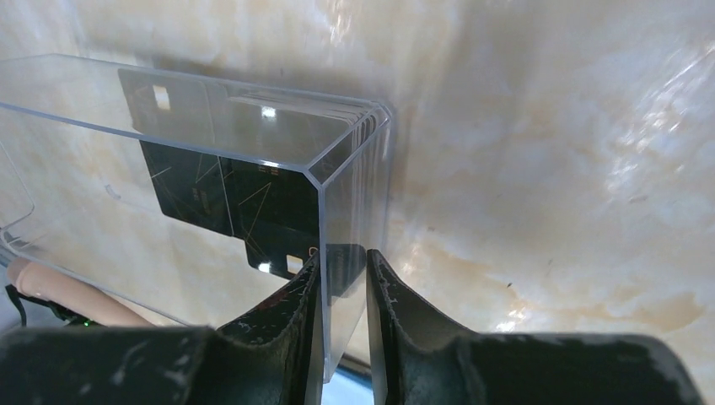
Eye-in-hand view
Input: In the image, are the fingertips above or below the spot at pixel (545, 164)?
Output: below
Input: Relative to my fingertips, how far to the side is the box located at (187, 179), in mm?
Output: 93 to the left
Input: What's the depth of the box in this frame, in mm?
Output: 206
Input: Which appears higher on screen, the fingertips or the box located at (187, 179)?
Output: the box located at (187, 179)
